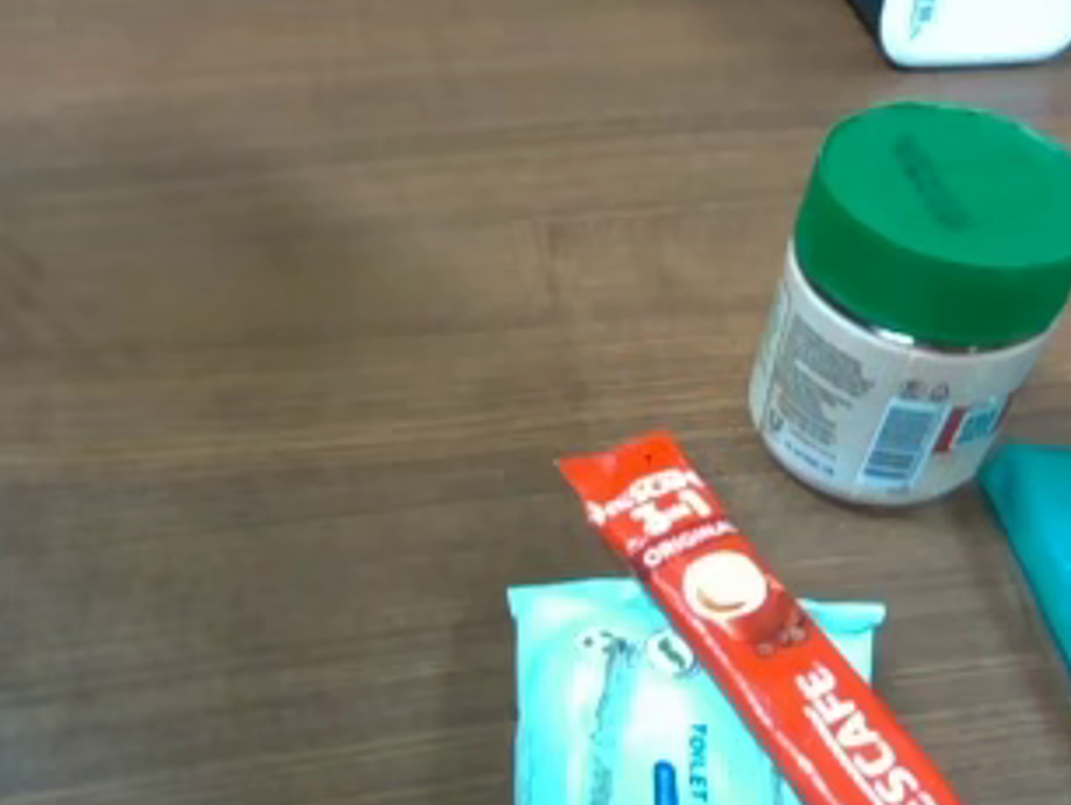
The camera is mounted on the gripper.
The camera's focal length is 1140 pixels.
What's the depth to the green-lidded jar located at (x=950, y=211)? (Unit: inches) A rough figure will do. ~10 inches
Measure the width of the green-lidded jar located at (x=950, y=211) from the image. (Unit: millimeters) ~62 millimeters
